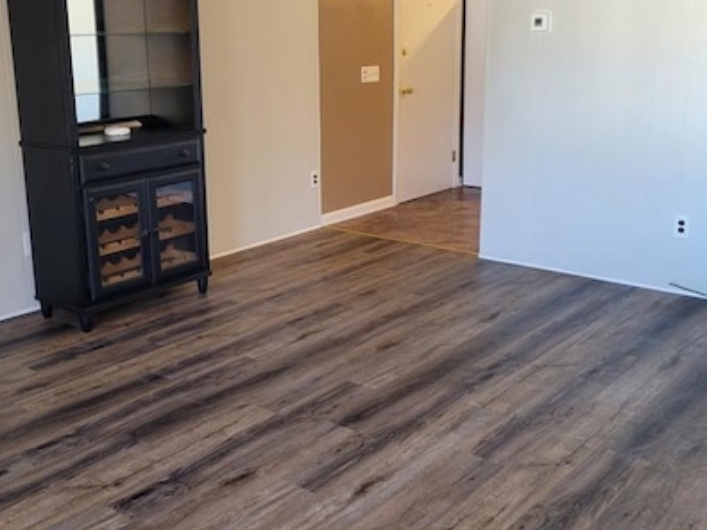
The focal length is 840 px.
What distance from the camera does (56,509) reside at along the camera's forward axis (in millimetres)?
2738

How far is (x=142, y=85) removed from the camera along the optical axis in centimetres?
467

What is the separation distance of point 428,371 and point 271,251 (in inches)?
88.9

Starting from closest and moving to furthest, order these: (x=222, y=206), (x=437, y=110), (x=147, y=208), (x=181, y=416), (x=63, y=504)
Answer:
(x=63, y=504), (x=181, y=416), (x=147, y=208), (x=222, y=206), (x=437, y=110)

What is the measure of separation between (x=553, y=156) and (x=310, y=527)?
3.20 meters

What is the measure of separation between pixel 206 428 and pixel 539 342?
1739 millimetres

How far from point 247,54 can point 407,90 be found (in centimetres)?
189

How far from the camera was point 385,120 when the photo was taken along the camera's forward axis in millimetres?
6826

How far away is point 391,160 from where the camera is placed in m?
6.98

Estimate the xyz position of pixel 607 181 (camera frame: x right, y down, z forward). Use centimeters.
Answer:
(148, -49, 499)

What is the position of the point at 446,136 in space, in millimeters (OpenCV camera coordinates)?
(839, -1163, 7630)

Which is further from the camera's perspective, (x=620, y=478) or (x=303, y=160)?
(x=303, y=160)

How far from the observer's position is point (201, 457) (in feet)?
10.1

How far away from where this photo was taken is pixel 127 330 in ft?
14.2

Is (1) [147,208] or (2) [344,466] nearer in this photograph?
(2) [344,466]

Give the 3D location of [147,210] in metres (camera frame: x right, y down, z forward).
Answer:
(-1.11, -0.29, 4.43)

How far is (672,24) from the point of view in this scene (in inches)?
180

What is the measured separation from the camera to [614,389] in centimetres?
365

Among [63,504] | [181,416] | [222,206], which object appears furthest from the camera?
[222,206]

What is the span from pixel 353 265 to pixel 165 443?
247 centimetres

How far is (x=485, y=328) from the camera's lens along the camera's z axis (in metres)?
4.34

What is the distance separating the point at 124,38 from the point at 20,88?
25.8 inches

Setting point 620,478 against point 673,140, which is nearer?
point 620,478
